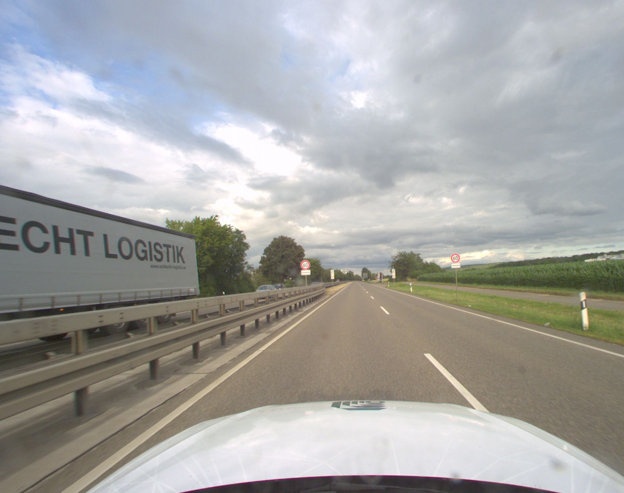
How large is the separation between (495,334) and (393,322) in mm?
3806

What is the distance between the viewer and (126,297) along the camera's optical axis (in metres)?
12.0

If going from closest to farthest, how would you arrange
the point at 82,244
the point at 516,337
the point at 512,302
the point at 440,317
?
the point at 516,337 → the point at 82,244 → the point at 440,317 → the point at 512,302

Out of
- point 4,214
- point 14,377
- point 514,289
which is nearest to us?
point 14,377

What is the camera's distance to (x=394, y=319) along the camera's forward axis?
38.4ft

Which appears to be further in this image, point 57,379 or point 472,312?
point 472,312

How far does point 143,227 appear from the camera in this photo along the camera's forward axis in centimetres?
1373

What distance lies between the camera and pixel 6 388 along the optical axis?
2830 millimetres

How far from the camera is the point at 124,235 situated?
12.5 metres

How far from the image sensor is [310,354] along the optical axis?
21.8 ft

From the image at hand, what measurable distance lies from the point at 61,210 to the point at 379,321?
32.9ft

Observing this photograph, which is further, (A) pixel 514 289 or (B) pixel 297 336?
(A) pixel 514 289

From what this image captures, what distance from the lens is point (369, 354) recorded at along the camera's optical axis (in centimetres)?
630

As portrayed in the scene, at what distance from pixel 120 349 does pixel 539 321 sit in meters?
11.2

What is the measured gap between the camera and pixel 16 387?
2906mm

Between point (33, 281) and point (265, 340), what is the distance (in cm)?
575

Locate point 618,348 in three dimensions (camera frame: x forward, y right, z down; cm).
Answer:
(574, 622, 201)

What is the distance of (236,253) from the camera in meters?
49.4

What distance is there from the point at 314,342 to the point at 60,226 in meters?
7.66

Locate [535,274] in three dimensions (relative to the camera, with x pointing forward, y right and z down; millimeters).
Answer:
(24502, 18300, 2201)

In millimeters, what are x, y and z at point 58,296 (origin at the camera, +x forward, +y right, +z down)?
(9501, -6595, 1354)

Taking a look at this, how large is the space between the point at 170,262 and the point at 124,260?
8.91ft

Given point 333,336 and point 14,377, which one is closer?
point 14,377
